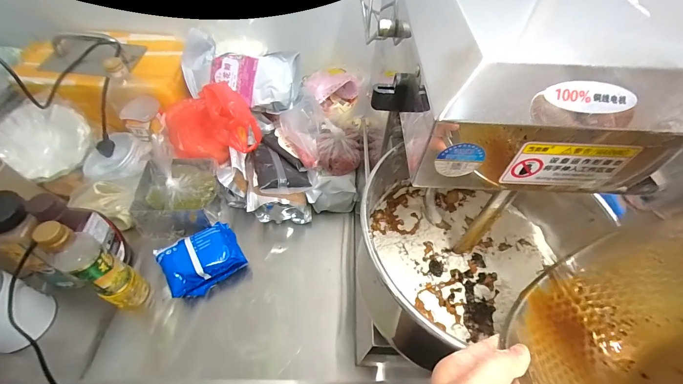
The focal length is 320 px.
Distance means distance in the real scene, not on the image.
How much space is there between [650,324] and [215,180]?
0.630 metres

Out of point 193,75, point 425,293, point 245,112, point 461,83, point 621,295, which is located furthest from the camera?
point 193,75

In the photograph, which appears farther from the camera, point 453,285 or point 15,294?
point 15,294

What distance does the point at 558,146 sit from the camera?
0.247 metres

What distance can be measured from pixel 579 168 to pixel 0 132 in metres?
0.922

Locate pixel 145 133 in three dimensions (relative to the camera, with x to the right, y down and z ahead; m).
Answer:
(-0.412, -0.124, 0.667)

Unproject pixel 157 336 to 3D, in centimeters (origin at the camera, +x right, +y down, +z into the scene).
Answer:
(-39.3, 30.9, 67.6)

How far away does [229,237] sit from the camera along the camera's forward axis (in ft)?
2.077

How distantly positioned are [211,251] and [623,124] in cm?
59.4

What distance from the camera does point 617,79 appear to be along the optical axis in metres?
0.224

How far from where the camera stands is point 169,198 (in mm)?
603

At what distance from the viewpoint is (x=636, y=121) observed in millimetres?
228

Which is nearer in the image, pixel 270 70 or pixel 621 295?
pixel 621 295

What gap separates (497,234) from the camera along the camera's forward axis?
0.469 meters

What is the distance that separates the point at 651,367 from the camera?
9.95 inches

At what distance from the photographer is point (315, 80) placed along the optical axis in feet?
2.567

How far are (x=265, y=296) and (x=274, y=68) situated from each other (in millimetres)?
481

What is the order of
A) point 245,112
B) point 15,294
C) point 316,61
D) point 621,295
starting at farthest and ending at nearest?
point 316,61 > point 245,112 > point 15,294 > point 621,295

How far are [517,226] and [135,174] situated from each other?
0.690 m

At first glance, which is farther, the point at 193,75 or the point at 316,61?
the point at 316,61

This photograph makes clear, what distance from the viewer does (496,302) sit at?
0.399 m

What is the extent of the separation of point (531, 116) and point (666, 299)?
0.712 ft

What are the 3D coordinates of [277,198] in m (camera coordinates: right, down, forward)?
(-0.127, 0.013, 0.630)
